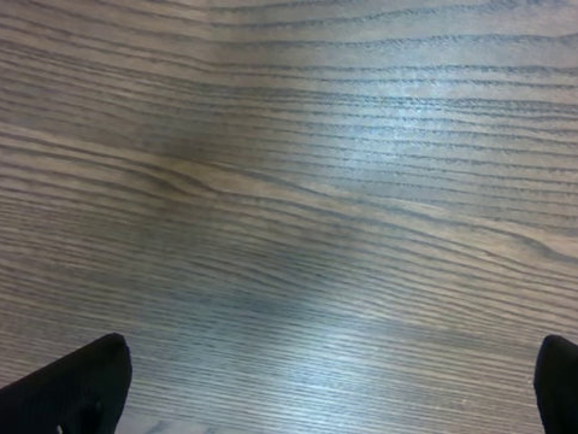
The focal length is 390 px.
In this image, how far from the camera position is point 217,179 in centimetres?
21.7

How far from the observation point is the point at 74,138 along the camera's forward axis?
0.706 feet

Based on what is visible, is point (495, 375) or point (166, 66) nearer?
point (166, 66)

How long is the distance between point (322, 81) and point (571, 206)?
16.0 centimetres

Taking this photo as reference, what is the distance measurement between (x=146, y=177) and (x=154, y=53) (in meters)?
0.064

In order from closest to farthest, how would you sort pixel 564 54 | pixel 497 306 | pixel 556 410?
pixel 556 410 → pixel 564 54 → pixel 497 306

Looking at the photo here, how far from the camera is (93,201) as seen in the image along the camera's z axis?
222 mm

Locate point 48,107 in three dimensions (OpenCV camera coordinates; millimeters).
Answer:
(-123, -56, 212)

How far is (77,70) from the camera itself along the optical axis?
8.18 inches

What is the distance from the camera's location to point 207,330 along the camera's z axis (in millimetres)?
236

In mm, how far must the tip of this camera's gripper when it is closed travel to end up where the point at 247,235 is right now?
134

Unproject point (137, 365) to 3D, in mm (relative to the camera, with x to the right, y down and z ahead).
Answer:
(-90, 89, 243)

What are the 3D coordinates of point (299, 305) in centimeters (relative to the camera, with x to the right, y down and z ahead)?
(0.6, 5.2, 23.1)

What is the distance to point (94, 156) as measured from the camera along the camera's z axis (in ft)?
0.711

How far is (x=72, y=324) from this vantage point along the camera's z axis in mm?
239

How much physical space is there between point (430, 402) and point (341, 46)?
22.0 centimetres

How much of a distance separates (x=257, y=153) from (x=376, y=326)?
0.403ft

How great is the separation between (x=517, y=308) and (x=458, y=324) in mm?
38

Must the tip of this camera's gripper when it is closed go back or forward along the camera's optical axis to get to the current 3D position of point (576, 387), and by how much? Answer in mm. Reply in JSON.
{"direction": "back", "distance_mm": 22}

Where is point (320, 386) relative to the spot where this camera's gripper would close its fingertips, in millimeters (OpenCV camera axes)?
(12, 71, 147)

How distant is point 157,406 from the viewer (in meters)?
0.249

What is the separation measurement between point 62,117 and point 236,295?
13.2 centimetres

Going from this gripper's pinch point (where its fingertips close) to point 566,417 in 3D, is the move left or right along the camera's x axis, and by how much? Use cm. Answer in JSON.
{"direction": "right", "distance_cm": 5.1}

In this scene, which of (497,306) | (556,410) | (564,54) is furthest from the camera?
(497,306)

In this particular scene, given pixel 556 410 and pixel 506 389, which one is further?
pixel 506 389

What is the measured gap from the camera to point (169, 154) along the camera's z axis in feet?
0.705

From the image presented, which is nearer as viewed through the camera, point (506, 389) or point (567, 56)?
point (567, 56)
